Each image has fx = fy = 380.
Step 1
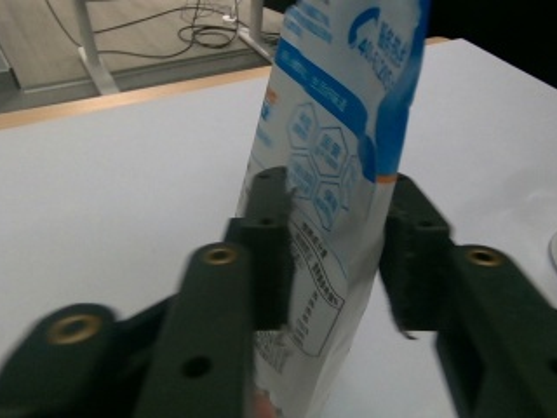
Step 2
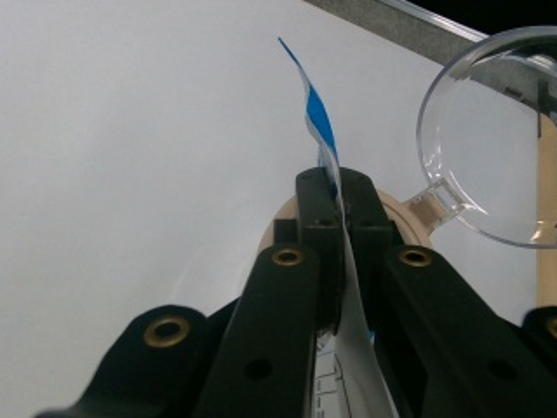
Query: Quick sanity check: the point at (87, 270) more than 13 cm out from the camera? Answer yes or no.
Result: yes
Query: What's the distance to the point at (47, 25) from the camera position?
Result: ~28.0 cm
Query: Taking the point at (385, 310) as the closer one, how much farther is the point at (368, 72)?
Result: ~25.5 cm
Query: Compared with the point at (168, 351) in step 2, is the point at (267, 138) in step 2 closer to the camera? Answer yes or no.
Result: no
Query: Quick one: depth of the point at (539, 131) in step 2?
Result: ~35.3 cm
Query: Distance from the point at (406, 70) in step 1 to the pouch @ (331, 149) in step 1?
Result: ~2.6 cm
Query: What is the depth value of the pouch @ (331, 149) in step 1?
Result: ~9.3 cm
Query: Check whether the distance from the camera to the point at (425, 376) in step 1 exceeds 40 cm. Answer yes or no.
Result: no
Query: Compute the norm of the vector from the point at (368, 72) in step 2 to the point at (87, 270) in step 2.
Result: ~26.6 cm
